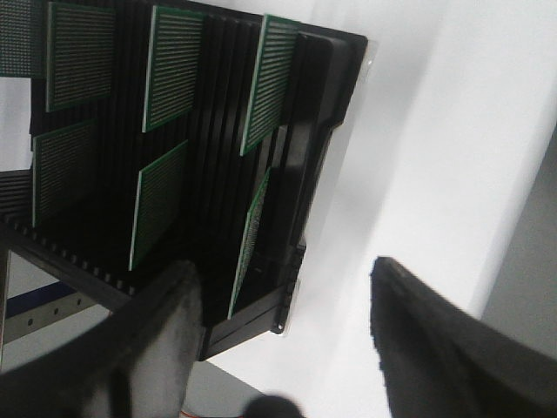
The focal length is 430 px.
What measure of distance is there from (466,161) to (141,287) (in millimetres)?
197

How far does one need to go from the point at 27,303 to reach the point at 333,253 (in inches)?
27.55

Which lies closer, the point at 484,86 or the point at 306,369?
the point at 484,86

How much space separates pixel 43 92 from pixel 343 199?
0.856 feet

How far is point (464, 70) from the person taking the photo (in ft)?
0.781

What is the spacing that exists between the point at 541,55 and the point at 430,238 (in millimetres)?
113

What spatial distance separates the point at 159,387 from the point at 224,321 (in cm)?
14.2

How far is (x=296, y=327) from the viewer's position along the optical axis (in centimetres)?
30.5

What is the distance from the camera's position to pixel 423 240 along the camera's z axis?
0.259 metres

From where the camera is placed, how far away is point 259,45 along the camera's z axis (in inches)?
6.87

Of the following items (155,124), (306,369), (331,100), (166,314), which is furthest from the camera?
(306,369)

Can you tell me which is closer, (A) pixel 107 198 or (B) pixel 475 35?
(B) pixel 475 35

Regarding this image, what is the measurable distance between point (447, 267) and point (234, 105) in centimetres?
16.4

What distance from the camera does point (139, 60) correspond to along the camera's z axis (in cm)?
30.0

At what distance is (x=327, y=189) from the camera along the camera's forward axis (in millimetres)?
282

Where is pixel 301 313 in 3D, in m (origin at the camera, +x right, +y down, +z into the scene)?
(0.016, 0.088, 0.302)

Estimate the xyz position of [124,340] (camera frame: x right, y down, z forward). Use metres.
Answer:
(-0.028, 0.028, 0.079)

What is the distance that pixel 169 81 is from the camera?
0.236m

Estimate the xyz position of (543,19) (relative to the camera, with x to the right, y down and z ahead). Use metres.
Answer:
(0.135, -0.087, 0.219)

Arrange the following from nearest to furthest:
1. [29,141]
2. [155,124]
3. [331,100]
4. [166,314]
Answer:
[166,314] → [155,124] → [331,100] → [29,141]

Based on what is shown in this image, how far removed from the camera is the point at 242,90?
0.267 m

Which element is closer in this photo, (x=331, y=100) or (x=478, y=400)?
(x=478, y=400)

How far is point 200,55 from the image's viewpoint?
0.904ft
